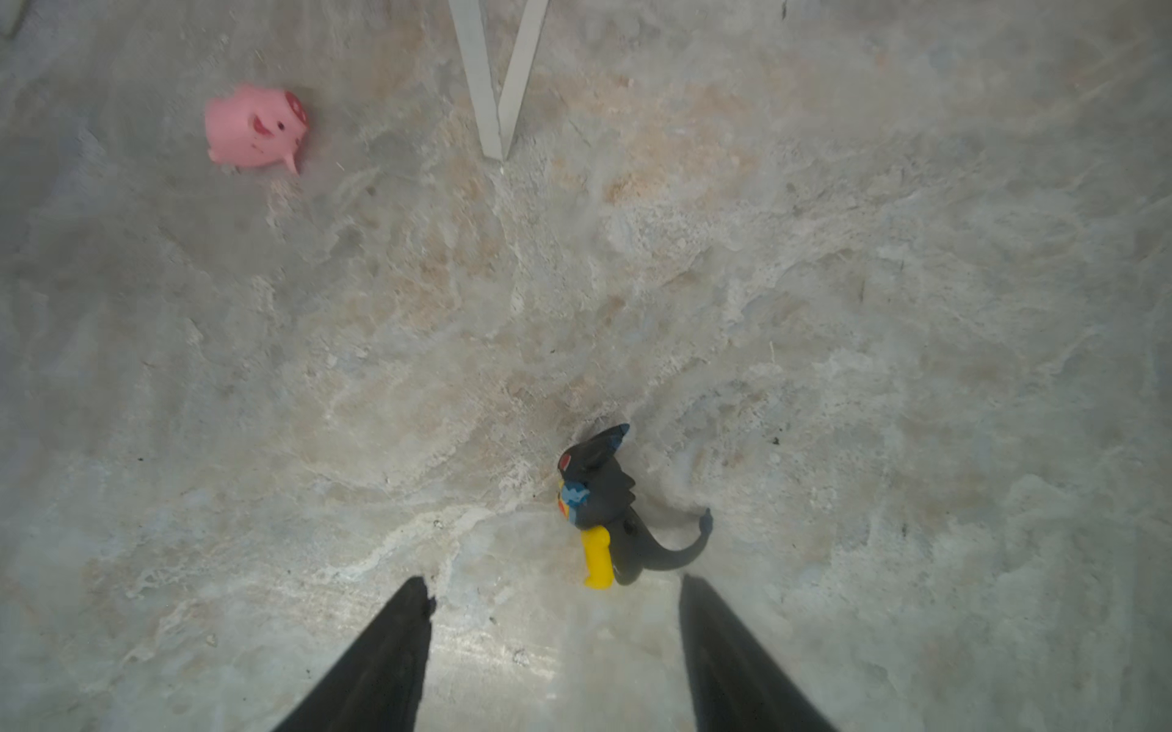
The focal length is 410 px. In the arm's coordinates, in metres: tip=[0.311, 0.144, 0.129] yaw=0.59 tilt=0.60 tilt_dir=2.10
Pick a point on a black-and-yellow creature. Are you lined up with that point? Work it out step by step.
Black-and-yellow creature: at (599, 506)
Going straight down, the gripper lands at: (553, 504)
Gap right in the image ~ 0.019 m
Gap up in the image ~ 0.005 m
Image right, in the arm's axes = (cos(yaw), sin(yaw)) = (cos(0.59), sin(0.59)) = (0.831, 0.556)
Image up, in the arm's axes = (-sin(yaw), cos(yaw)) = (-0.556, 0.831)
Move = gap right * image right + gap up * image up = 0.019 * (0.831, 0.556) + 0.005 * (-0.556, 0.831) = (0.013, 0.015) m
New position = tip + move = (0.311, 0.144) + (0.013, 0.015) = (0.324, 0.159) m
Length of the move = sqrt(0.013**2 + 0.015**2) = 0.01985 m
Lined up (within 0.02 m)? 0.01985 < 0.02, so yes
